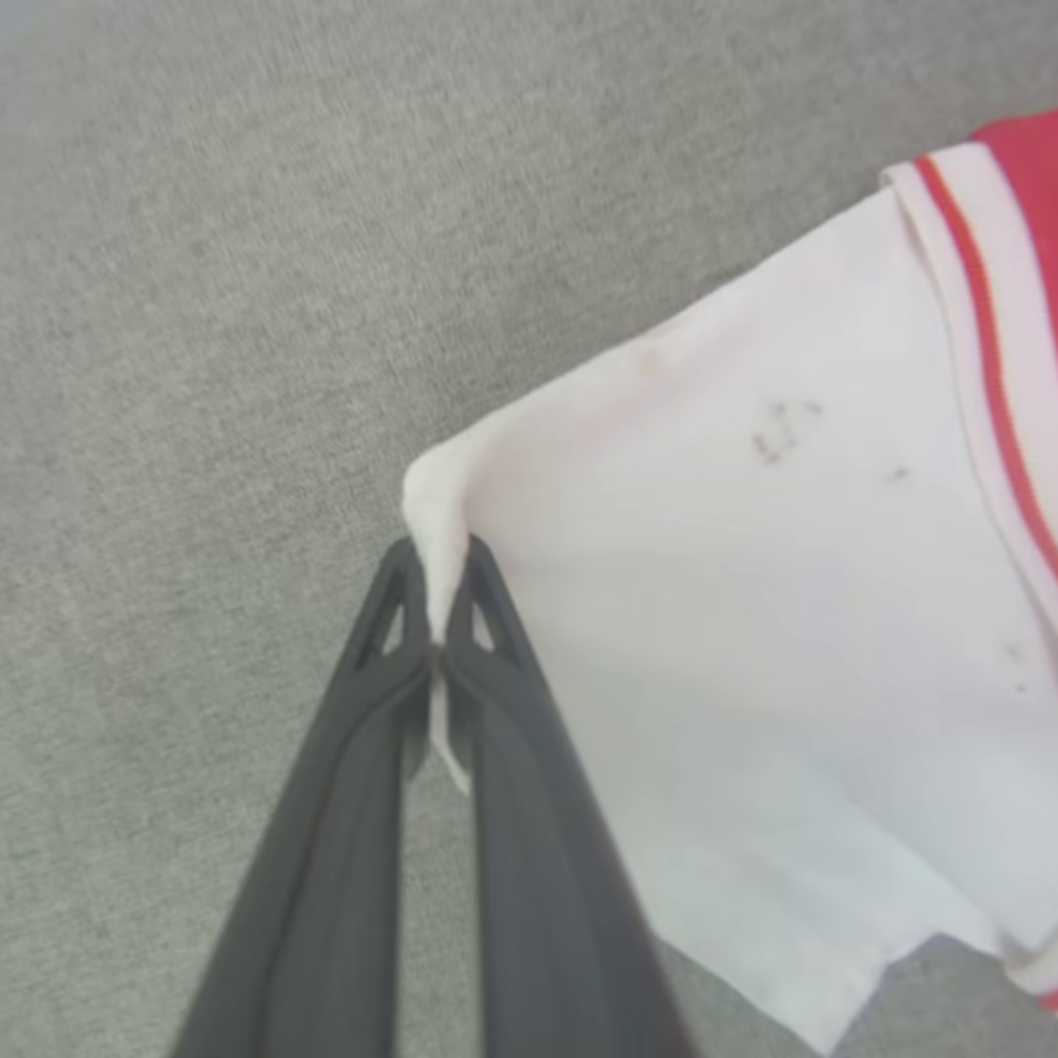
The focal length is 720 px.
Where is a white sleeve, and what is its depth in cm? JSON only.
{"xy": [720, 501], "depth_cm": 12.9}
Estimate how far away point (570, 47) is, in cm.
15.2
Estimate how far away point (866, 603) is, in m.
0.124
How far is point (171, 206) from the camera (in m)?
0.166
